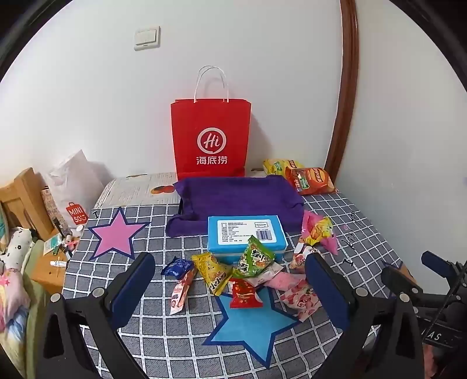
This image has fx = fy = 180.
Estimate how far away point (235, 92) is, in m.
0.531
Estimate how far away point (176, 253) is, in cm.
36.6
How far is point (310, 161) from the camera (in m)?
0.765
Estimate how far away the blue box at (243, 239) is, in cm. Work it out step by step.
Physical size ≈ 15.5 cm
Opposite edges: (207, 240), (286, 239)
Apparent size = √((286 - 207)² + (240 - 239)²) = 79 px
Distance from the camera = focal length · physical size / apparent size = 180 · 15.5 / 79 = 35.3 cm
